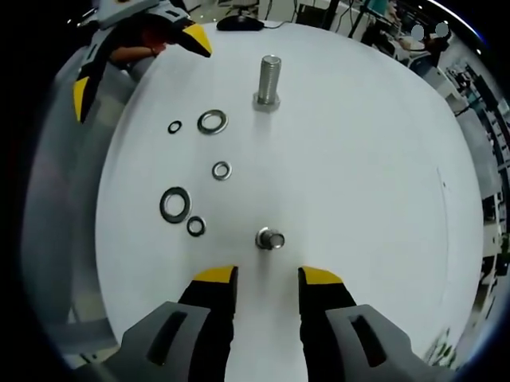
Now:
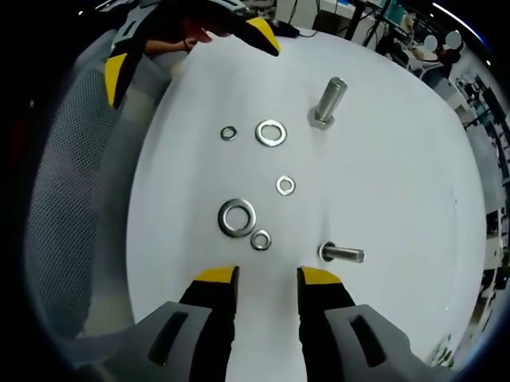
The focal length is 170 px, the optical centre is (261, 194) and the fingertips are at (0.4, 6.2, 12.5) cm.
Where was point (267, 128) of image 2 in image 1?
[209, 117]
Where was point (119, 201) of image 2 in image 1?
[91, 199]
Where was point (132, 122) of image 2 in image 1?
[104, 127]
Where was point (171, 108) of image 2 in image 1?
[134, 112]
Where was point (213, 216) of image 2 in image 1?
[157, 205]
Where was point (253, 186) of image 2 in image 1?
[193, 173]
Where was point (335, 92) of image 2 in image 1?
[270, 71]
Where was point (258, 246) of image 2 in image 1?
[194, 231]
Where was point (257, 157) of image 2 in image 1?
[199, 146]
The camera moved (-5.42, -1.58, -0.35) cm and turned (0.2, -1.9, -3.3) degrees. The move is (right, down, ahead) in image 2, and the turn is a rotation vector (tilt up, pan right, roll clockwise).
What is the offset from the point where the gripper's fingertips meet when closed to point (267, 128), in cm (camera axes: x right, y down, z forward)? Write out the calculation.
In image 1: (209, 117)
Lens distortion: too large to triangulate
Estimated depth ~ 17.9 cm
Right of the camera ~ 0.7 cm
Down from the camera ~ -7.4 cm
From the fingertips = (right, down, depth) - fingertips = (0.7, -7.4, 17.9) - (0.4, 6.2, 12.5) = (0.3, -13.6, 5.4) cm
Between the fingers? no
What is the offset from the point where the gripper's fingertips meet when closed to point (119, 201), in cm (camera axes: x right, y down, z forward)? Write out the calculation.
In image 1: (91, 199)
Lens distortion: too large to triangulate
Estimated depth ~ 15.2 cm
Right of the camera ~ -17.1 cm
Down from the camera ~ 0.9 cm
From the fingertips = (right, down, depth) - fingertips = (-17.1, 0.9, 15.2) - (0.4, 6.2, 12.5) = (-17.5, -5.3, 2.7) cm
Between the fingers? no
